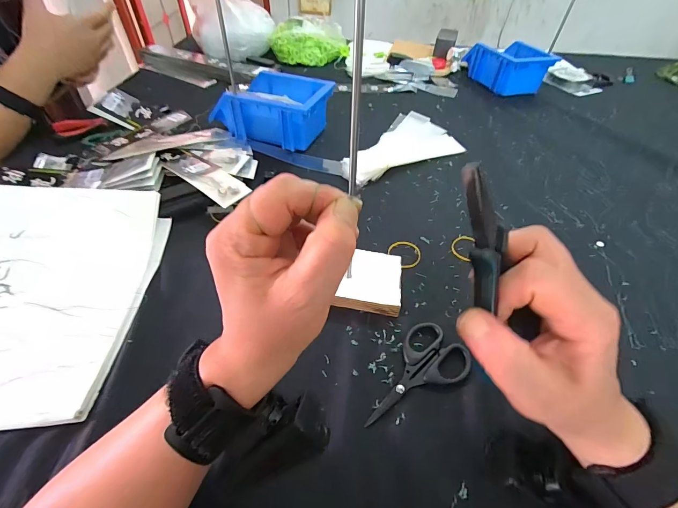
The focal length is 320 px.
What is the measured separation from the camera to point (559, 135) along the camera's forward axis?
0.62m

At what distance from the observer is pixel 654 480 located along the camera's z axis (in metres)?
0.16

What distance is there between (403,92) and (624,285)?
0.59 metres

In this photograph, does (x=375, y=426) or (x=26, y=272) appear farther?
(x=26, y=272)

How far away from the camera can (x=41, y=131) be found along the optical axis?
1.746 feet

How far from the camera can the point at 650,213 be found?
46.8 cm

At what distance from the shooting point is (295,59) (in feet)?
2.70

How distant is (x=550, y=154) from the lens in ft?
1.88

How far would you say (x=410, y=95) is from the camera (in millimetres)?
733

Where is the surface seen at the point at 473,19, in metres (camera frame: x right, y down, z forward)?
(0.682, -1.192, 1.616)

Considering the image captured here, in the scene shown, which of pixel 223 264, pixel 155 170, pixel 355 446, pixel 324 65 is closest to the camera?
pixel 223 264

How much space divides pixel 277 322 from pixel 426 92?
754 mm

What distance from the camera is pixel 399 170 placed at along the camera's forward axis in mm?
510

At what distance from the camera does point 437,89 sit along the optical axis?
0.75m

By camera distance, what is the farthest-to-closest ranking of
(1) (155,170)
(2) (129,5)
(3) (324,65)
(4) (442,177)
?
(2) (129,5), (3) (324,65), (4) (442,177), (1) (155,170)

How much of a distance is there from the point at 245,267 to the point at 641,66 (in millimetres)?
1258

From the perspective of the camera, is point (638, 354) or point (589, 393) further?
point (638, 354)

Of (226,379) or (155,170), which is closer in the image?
(226,379)

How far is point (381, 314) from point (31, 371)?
0.33 metres

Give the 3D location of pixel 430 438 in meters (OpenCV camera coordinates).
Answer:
(0.072, 0.146, 0.251)

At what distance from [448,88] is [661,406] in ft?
2.33

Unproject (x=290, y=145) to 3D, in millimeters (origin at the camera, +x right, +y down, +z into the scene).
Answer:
(-79, -178, 521)

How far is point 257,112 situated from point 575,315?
503 millimetres
